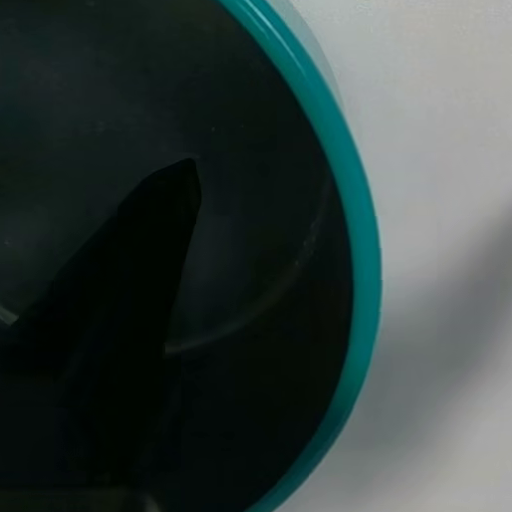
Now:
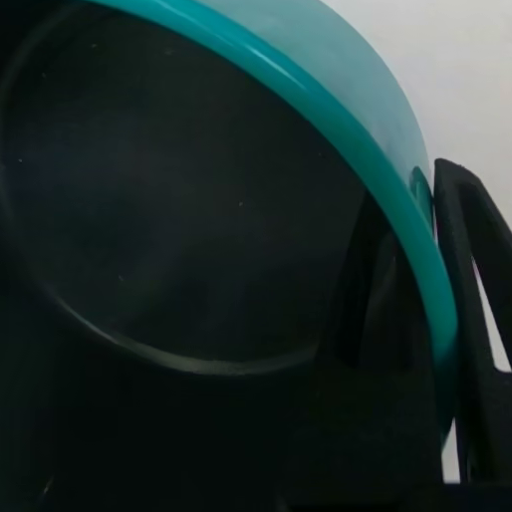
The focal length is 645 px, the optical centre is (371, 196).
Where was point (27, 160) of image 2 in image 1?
moved
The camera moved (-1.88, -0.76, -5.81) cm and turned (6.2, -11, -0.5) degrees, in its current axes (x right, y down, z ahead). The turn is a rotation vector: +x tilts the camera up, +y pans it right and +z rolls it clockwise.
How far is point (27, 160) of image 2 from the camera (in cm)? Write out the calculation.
Match in image 1: it moved, so can't triangulate
Depth by eye ≈ 11.1 cm
